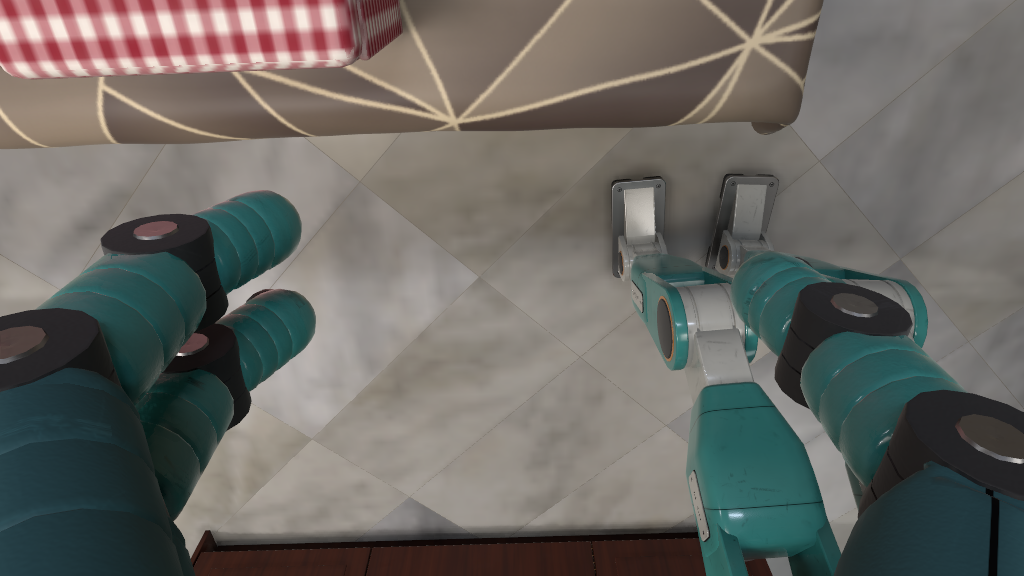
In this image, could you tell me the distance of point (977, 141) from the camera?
3.452ft

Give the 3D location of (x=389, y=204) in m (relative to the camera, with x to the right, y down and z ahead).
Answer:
(-0.230, -0.157, 1.103)

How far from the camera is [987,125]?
103.8cm

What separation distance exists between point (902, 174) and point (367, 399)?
1.174 m

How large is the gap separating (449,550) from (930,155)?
1353 mm

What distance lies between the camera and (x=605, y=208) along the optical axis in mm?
1111

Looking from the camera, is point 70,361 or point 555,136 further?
point 555,136

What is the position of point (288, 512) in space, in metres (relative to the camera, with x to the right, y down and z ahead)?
(-0.580, 0.582, 1.523)

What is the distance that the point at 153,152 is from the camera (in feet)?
3.447

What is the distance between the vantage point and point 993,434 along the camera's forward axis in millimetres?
75

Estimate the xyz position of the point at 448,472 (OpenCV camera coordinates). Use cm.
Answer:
(-15.7, 45.7, 145.6)

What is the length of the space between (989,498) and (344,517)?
65.08 inches

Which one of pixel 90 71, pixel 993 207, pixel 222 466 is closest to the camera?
pixel 90 71

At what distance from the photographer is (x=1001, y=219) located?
112.8 cm

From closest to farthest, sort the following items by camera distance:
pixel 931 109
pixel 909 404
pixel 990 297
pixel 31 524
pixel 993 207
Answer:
pixel 31 524
pixel 909 404
pixel 931 109
pixel 993 207
pixel 990 297

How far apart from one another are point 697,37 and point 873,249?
0.815 m

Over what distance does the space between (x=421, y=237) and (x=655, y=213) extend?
0.446 meters

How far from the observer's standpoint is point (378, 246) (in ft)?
3.761

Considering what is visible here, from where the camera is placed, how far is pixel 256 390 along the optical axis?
4.338 ft

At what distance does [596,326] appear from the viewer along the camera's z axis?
1243 millimetres

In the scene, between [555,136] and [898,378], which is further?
[555,136]

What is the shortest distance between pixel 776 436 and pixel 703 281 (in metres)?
0.278

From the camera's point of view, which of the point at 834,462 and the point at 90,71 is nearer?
the point at 90,71
